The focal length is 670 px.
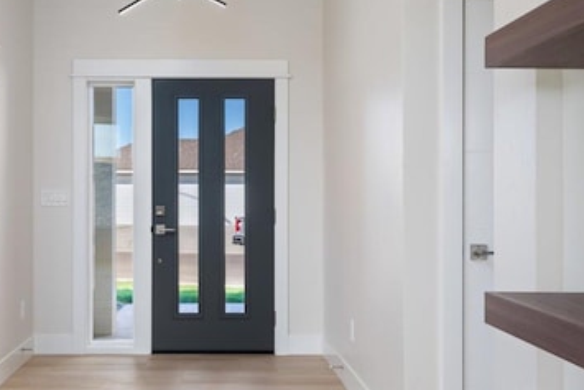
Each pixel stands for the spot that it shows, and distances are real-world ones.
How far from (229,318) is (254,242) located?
598 millimetres

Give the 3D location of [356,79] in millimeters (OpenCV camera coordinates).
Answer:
(363, -669, 3964)

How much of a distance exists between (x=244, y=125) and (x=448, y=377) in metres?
2.61

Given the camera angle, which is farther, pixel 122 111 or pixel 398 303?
pixel 122 111

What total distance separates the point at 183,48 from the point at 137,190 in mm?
1113

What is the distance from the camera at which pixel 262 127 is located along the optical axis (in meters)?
5.04

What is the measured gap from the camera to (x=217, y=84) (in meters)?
4.99

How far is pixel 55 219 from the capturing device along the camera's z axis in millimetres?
4781

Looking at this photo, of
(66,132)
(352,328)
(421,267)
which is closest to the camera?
(421,267)

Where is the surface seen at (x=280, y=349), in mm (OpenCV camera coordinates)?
(-94, 1149, 5020)

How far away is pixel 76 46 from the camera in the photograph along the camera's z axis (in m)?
4.81

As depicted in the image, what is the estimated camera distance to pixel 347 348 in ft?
13.8

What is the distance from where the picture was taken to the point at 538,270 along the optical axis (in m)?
1.57

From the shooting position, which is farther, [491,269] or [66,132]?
[66,132]

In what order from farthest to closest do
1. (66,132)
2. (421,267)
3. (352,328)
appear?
(66,132) → (352,328) → (421,267)

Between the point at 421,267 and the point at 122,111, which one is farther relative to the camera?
the point at 122,111

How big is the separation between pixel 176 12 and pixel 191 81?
52cm

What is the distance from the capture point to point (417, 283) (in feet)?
9.97

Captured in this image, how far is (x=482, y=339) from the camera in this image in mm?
3048

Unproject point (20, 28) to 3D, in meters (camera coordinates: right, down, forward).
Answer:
(-1.87, -1.15, 4.40)

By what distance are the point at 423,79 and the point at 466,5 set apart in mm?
378

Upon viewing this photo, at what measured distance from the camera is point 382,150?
337 cm

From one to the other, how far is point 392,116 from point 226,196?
2.11m
